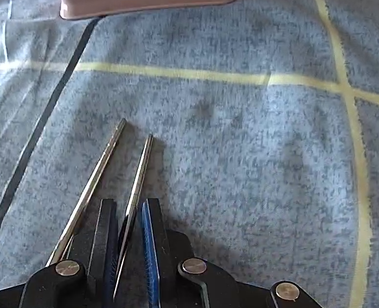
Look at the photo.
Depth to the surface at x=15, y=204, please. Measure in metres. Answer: ~0.131 metres.
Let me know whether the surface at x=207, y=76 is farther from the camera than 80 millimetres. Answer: Yep.
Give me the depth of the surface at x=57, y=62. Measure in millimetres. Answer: ~182 millimetres.
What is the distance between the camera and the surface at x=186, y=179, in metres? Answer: ~0.135 metres.
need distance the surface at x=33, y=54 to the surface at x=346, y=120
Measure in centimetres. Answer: ~20.8 centimetres.
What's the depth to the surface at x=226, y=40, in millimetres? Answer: ~180 millimetres.
